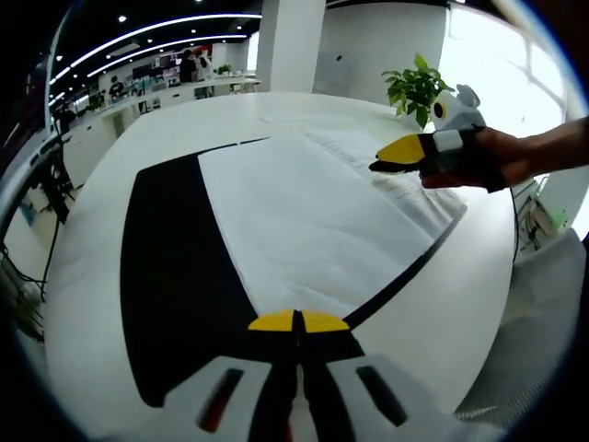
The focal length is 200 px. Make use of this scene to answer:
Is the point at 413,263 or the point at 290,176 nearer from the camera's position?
the point at 413,263

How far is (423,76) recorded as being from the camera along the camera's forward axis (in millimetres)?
543

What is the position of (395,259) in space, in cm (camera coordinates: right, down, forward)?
(8.9, 3.5, 15.7)

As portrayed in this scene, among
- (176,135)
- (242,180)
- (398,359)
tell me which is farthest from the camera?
(176,135)

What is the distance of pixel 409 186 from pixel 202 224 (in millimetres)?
274

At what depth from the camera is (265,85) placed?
7.514 ft

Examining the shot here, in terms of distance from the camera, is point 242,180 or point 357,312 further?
point 242,180

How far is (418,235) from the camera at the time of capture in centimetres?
17.9

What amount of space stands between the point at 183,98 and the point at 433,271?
236.3 centimetres

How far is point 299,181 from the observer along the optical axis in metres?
0.229

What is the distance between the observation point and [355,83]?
238.2cm

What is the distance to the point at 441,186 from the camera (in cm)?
19.1

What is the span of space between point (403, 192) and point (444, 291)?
0.469 feet

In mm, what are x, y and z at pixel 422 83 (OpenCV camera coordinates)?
(563, -614, 560)

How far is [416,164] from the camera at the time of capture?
167 millimetres

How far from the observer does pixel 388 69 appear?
1.840 meters

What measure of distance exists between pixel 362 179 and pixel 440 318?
0.634 ft

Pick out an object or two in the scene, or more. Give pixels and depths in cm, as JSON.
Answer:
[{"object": "leafy green plant", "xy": [416, 87], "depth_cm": 58.0}]
